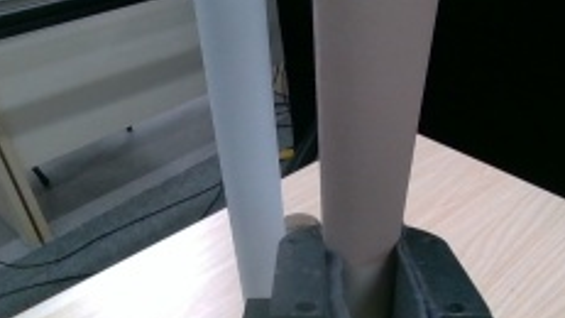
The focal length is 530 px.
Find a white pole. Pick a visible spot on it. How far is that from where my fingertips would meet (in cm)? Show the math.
Where the fingertips would meet: pixel (353, 272), depth ≈ 11.4 cm
White pole: pixel (236, 116), depth ≈ 16.3 cm
Ahead = object depth - fingertip depth = 16.3 - 11.4 = 4.9 cm
Right of the fingertips ≈ -3.2 cm
Down from the fingertips ≈ -4.5 cm
Distance = √(ahead² + right² + down²) = √(4.9² + (-3.2)² + (-4.5)²) = 7.4 cm
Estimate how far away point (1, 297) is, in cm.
148.0
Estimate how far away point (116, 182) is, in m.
1.899
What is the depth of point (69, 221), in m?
1.734
